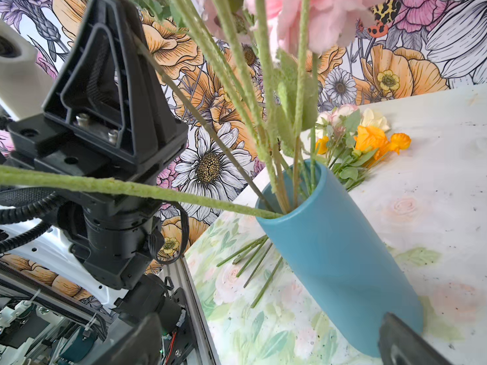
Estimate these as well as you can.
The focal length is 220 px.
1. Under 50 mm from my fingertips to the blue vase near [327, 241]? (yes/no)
no
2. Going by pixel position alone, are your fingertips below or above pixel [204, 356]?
above
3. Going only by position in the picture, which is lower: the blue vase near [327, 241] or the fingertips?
the fingertips
